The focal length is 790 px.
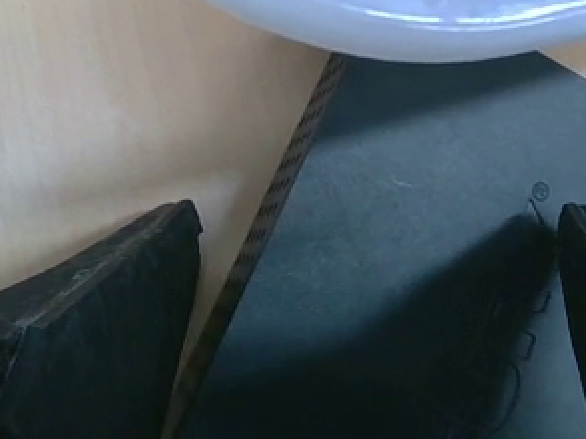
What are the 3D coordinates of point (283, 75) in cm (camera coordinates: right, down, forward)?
(-0.2, -3.0, 16.3)

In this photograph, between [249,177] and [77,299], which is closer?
[77,299]

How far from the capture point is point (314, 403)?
13.9 centimetres

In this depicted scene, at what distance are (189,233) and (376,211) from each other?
3.5 centimetres

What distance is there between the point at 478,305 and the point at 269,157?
0.05 metres

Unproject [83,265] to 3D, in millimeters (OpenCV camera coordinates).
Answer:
(-29, 6, 118)

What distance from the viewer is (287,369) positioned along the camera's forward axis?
13.8 centimetres

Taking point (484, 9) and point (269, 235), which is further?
point (269, 235)

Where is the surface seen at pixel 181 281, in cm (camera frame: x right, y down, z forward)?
(-1.9, 1.1, 14.6)

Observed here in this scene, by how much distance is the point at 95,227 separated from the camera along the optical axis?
15.4cm

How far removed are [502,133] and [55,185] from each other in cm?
8.5

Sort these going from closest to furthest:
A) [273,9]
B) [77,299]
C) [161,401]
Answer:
[273,9]
[77,299]
[161,401]

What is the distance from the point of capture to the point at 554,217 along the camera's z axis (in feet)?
0.50

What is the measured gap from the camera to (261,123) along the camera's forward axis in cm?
16.1

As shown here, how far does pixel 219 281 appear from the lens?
6.24 inches

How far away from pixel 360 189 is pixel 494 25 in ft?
0.27

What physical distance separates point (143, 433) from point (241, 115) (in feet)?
0.21

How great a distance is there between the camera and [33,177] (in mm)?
152

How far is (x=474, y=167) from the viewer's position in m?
0.15

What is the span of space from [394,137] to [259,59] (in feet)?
0.12

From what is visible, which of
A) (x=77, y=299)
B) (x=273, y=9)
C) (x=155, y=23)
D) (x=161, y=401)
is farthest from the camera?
(x=155, y=23)

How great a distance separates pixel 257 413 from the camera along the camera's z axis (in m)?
0.14

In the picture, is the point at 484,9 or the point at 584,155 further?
the point at 584,155
